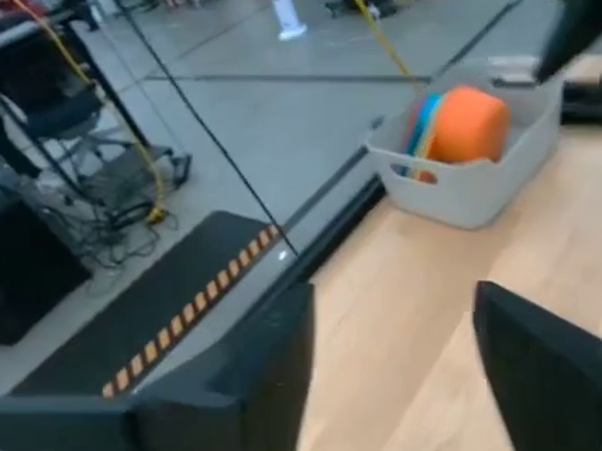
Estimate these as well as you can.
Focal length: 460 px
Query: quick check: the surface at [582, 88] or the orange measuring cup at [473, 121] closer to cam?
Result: The orange measuring cup at [473, 121]
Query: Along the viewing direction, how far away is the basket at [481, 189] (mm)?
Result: ~398mm
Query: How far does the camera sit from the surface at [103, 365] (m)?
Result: ~1.816m
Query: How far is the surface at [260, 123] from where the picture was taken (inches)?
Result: ~122.1in
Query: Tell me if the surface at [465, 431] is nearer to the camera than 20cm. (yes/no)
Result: No
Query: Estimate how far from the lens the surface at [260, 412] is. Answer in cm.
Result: ~6.6cm
